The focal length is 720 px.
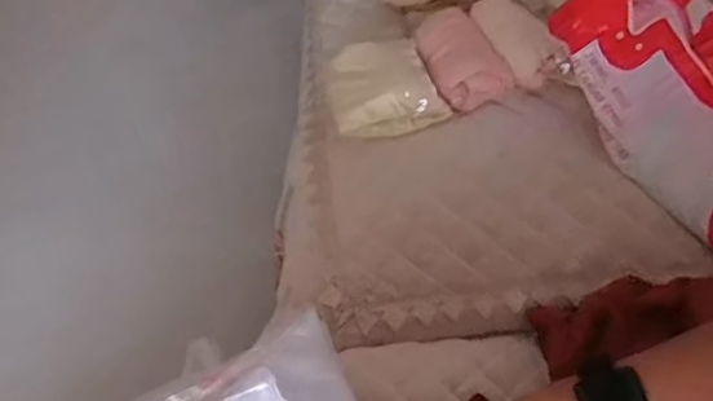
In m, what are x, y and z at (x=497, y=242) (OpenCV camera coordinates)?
(0.129, 0.038, 0.663)

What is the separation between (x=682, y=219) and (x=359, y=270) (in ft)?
0.965

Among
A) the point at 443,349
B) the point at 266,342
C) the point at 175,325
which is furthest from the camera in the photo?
the point at 175,325

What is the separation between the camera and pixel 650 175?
2.153 feet

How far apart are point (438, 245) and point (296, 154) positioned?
0.618ft

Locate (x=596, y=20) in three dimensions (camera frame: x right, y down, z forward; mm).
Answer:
(197, -148, 595)

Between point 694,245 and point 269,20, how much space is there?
7.136ft

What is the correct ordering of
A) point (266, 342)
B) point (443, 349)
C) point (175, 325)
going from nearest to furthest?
point (266, 342), point (443, 349), point (175, 325)

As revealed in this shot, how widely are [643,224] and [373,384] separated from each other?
0.923ft

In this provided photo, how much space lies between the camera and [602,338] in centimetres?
56.0

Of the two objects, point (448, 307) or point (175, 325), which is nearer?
point (448, 307)

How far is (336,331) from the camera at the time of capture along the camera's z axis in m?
0.653

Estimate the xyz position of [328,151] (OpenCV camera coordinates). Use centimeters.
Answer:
(-2.8, -4.8, 72.2)

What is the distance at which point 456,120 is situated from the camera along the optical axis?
2.303 ft

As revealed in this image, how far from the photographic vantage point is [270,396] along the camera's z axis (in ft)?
1.390

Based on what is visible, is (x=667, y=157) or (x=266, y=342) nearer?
(x=266, y=342)

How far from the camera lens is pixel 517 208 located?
66.7 cm

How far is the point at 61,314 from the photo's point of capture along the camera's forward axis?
1.091 m

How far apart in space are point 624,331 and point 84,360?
777 millimetres

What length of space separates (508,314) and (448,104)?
210 mm

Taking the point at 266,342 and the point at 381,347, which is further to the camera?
the point at 381,347

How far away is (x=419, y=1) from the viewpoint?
2.499ft

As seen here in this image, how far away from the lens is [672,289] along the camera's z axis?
576 millimetres
